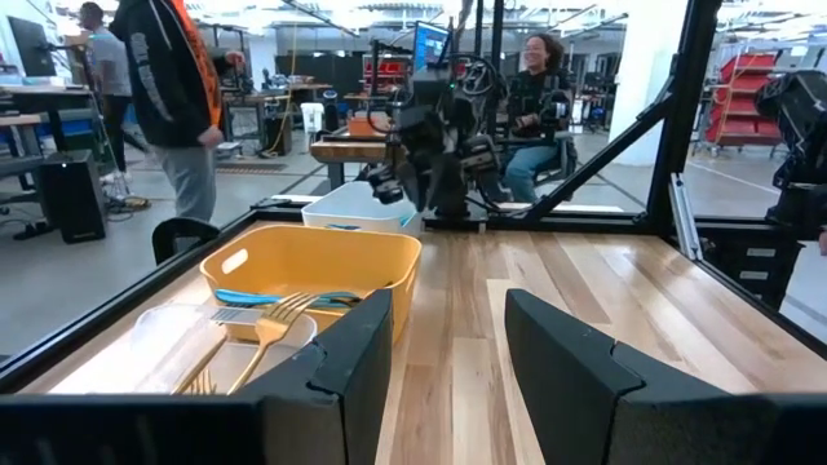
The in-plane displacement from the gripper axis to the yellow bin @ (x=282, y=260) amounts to 17.8 cm left and 15.0 cm down.
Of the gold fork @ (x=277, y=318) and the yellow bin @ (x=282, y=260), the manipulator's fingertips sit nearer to the gold fork.
